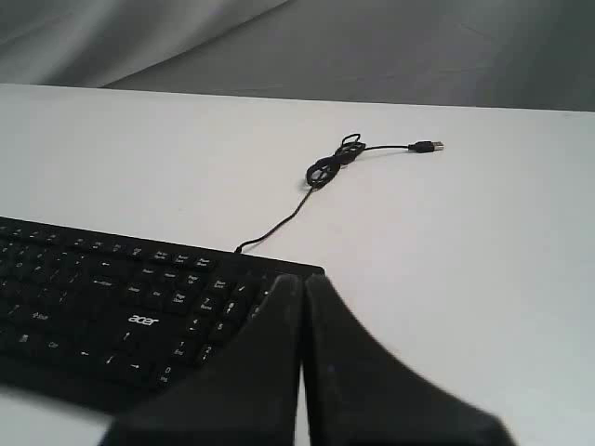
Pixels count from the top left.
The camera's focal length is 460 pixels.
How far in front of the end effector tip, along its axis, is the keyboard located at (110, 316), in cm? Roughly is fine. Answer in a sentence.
Ignoring sideways offset, the keyboard located at (110, 316) is ahead of the fingertips along the approach axis by 18 centimetres.
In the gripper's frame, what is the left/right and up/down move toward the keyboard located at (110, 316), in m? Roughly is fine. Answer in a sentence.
The alignment correction needed for the keyboard located at (110, 316) in the tool frame is 0.13 metres left and 0.12 metres down.
